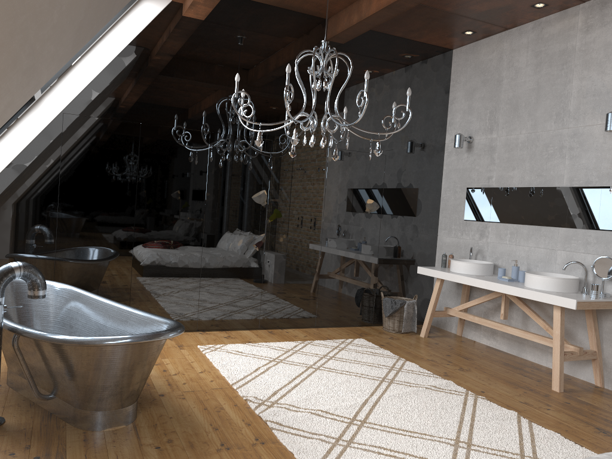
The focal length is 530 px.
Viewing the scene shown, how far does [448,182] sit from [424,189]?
304 millimetres

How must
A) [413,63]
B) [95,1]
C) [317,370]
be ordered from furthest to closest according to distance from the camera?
[413,63]
[317,370]
[95,1]

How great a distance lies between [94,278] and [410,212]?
3555 millimetres

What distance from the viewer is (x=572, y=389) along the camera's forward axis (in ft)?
14.2

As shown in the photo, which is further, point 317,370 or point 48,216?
point 48,216

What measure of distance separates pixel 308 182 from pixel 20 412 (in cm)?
349

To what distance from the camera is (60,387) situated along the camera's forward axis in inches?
118

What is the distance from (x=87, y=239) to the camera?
15.9 ft

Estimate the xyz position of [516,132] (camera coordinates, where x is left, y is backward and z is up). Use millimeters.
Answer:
(-2166, -5450, 999)

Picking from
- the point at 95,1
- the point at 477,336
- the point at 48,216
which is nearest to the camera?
the point at 95,1

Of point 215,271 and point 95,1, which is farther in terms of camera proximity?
point 215,271

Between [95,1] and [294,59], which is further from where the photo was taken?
[294,59]

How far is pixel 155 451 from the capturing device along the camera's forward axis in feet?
9.03

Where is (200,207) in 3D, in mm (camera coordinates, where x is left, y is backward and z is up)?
(1046, -5256, 216)

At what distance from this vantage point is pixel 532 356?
512 centimetres

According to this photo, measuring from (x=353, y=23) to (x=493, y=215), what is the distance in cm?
247

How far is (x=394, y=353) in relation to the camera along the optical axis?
5.06 m

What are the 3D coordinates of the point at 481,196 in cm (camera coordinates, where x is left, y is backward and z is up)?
(-194, -585, 37)

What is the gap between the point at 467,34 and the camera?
19.2ft

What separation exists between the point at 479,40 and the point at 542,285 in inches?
121

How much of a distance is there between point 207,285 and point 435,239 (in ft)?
9.43

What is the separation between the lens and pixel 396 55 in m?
6.09

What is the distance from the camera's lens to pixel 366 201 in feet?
19.8
